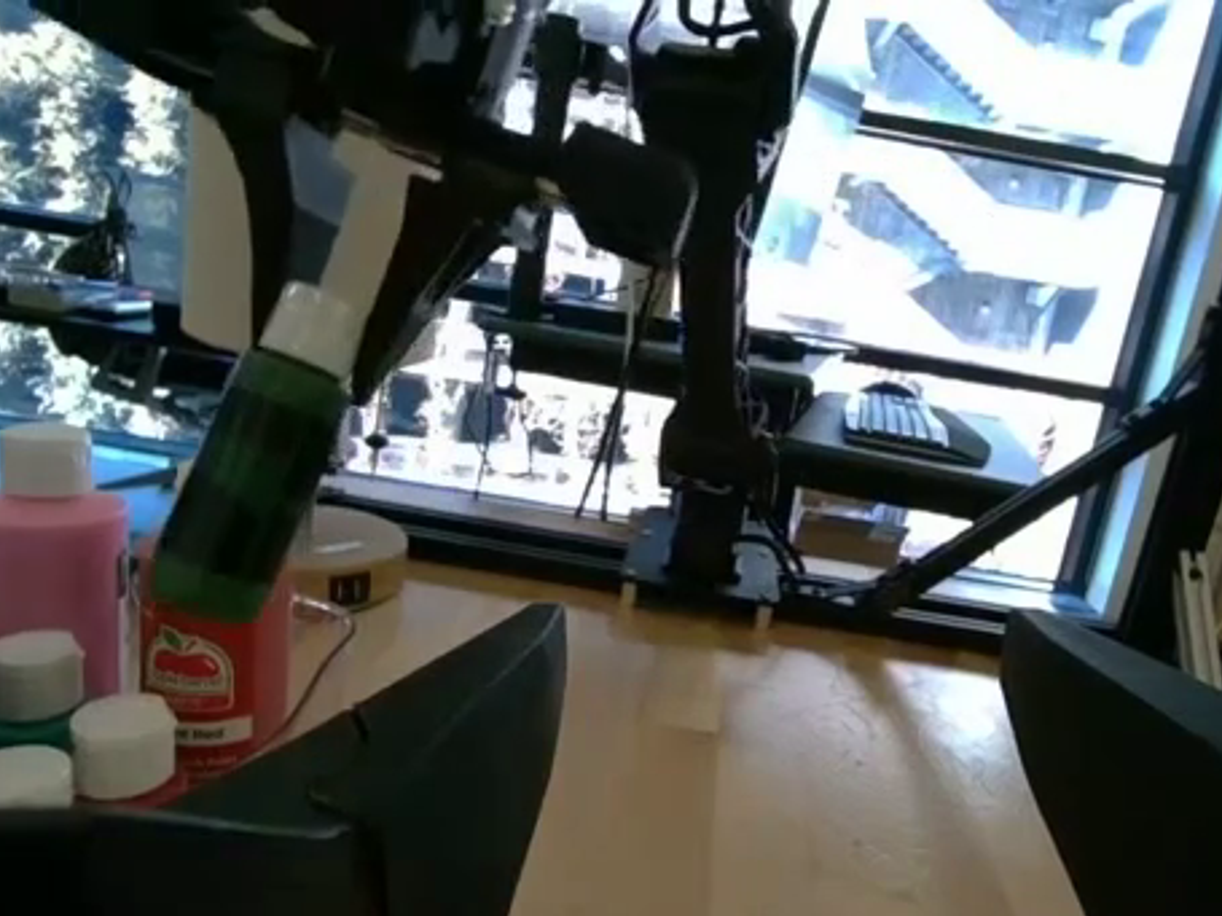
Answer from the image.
Prompt: A pointer held at the white cap located at 14,777 should indicate the small green bottle located at 248,495. Which way in the image does it aim horizontally, left or right?
Response: right

Prompt: Suppose the image is rotated so its left edge becomes the top edge. Would the white cap located at 14,777 be below or above the small green bottle located at 248,495?
Response: above

Prompt: If the robot must leave behind whichever item appears nearer the bottom of the photo, which of the white cap located at 14,777 or the small green bottle located at 248,495 does it take?
Response: the small green bottle

